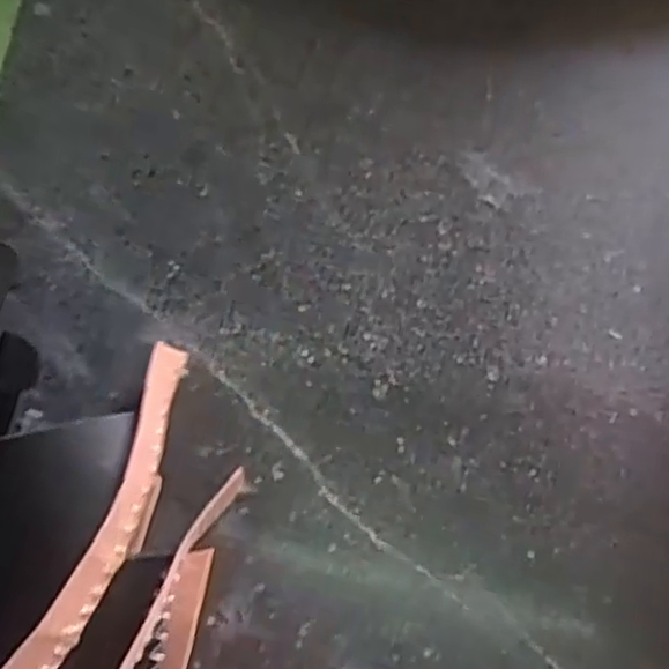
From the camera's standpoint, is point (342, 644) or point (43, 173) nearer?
point (342, 644)

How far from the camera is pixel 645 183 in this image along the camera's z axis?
27.1 cm

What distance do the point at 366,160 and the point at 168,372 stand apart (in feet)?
0.346

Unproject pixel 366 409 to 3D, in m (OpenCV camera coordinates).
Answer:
(0.011, 0.026, 0.263)

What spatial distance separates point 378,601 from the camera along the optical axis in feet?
0.834

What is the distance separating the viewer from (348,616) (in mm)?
254

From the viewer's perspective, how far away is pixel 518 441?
10.24 inches

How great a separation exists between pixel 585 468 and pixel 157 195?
0.180 metres

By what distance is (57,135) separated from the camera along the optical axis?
28.0cm

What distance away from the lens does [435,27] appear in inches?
11.14

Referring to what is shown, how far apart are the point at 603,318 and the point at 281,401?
118 mm

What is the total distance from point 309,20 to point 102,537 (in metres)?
0.199

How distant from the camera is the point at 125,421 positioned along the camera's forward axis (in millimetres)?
247

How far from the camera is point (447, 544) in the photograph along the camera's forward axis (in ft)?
0.839

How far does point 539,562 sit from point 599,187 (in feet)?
0.439

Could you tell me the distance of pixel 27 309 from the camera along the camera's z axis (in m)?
0.270

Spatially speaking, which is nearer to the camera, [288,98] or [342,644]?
[342,644]

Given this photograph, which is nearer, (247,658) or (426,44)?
(247,658)

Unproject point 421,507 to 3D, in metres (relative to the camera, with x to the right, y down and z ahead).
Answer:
(0.029, 0.058, 0.258)

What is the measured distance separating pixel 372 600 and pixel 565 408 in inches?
3.63

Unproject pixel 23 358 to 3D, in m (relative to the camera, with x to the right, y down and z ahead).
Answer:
(-0.105, 0.008, 0.255)
